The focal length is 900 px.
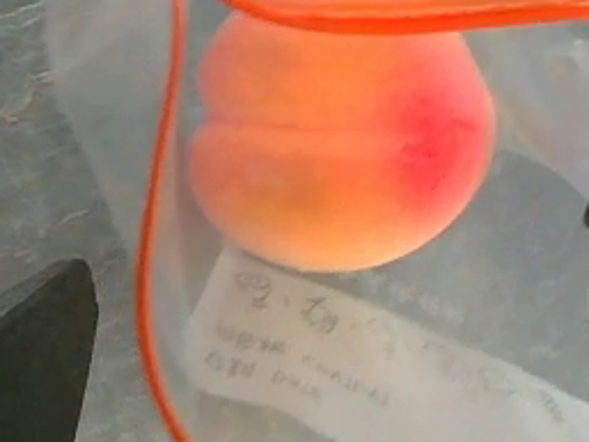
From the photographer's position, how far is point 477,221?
0.358 metres

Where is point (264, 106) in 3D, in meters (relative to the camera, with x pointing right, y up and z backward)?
(-0.007, 0.027, -0.209)

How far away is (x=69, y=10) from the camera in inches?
12.39

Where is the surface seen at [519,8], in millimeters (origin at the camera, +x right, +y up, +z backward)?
(40, 38, -157)

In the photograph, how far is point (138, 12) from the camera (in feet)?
1.055

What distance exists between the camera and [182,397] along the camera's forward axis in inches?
12.19

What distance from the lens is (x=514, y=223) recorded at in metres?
0.363

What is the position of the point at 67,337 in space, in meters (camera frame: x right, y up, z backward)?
(-0.034, -0.017, -0.138)

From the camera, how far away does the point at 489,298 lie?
1.165ft

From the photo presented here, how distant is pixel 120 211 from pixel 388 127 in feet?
0.445

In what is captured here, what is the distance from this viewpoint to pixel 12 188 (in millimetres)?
301

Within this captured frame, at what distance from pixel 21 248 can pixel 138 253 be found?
1.48 inches

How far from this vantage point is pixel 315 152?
8.13 inches

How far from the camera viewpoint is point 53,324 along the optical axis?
0.132 metres
